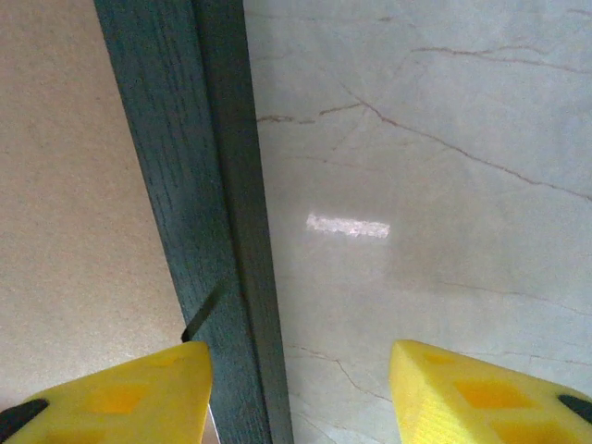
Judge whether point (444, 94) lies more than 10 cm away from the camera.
No
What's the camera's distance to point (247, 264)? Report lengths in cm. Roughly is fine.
9 cm from the camera.
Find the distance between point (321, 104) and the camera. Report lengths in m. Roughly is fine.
About 0.09 m from the camera.
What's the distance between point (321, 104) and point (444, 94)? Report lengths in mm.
They're about 27 mm apart.
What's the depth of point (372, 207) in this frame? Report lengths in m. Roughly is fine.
It's roughly 0.10 m from the lens.
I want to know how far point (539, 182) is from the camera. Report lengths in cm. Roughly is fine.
9 cm.
